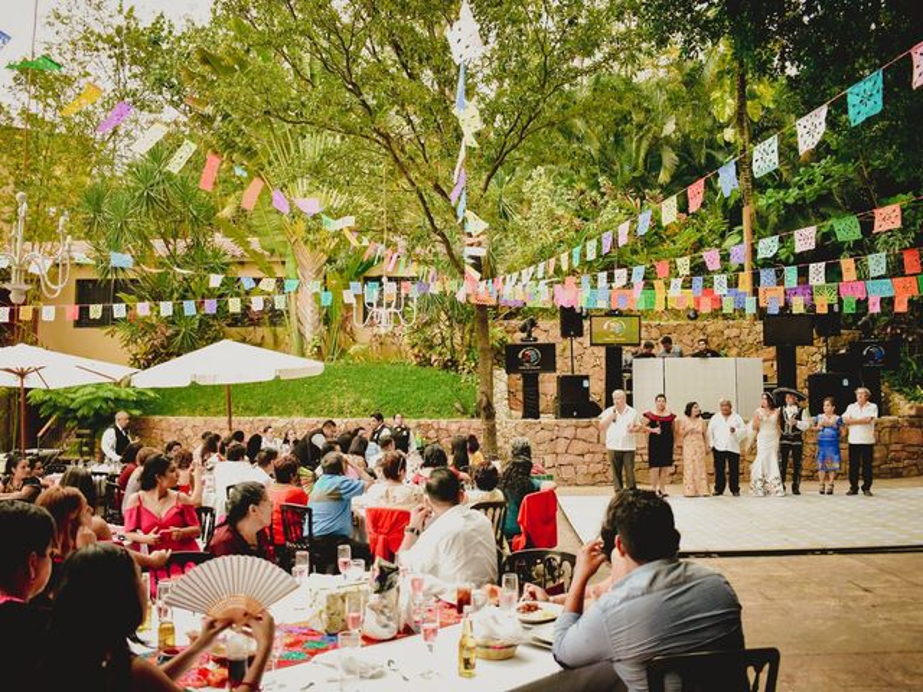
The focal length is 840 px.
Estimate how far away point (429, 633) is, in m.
3.061
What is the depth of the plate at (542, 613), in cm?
345.9
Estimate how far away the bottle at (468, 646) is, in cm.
287.7
